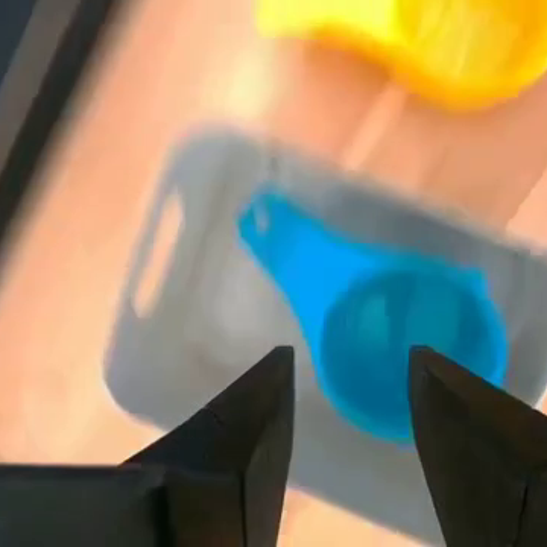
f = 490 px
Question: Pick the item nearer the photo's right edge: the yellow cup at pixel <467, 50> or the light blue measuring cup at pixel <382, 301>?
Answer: the yellow cup

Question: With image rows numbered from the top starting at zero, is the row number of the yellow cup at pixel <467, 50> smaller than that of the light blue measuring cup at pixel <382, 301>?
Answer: yes

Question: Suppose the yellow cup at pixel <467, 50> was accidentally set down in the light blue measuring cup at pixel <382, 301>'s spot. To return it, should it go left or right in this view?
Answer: right

